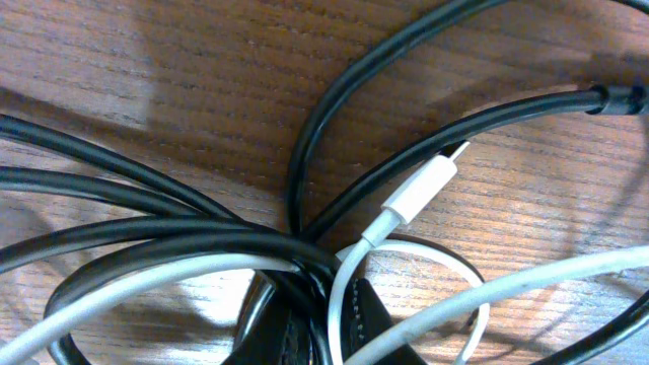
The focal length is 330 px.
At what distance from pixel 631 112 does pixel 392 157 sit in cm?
5.9

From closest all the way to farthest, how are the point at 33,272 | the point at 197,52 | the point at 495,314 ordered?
1. the point at 197,52
2. the point at 33,272
3. the point at 495,314

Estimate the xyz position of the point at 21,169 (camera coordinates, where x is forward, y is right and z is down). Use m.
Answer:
(0.070, -0.065, -0.003)

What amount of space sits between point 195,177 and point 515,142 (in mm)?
78

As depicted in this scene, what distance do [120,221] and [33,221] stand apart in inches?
1.07

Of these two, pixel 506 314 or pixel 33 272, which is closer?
pixel 33 272

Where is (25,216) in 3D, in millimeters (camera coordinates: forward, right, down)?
(78, -72, 8)

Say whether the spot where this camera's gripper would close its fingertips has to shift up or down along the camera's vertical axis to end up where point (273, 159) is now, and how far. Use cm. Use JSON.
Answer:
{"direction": "up", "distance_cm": 3.9}

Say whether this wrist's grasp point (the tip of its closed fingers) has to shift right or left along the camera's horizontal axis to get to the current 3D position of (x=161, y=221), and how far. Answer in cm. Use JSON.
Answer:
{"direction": "left", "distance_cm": 3.6}

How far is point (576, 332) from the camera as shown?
4.82 inches

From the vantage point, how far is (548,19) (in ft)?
0.223

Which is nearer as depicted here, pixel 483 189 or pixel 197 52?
pixel 197 52

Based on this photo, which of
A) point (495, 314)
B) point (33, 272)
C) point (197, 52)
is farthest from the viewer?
point (495, 314)

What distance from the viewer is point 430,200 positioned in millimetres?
80

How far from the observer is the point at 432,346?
0.385 feet

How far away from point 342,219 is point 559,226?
65mm

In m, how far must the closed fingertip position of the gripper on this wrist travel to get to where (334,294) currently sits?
0.014

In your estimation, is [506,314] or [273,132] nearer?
[273,132]

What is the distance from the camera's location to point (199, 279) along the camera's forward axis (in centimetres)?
9.1

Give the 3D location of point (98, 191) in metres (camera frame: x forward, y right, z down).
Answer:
(0.071, -0.050, 0.002)

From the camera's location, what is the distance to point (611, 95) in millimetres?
75

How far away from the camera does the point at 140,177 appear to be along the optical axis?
0.073 meters

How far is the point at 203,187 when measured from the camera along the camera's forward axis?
79mm

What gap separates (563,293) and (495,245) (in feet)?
0.127

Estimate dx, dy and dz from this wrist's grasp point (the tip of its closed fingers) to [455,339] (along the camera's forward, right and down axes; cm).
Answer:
(2.1, 4.7, 2.2)

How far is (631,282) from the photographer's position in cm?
11.1

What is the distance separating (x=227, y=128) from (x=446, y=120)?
0.050m
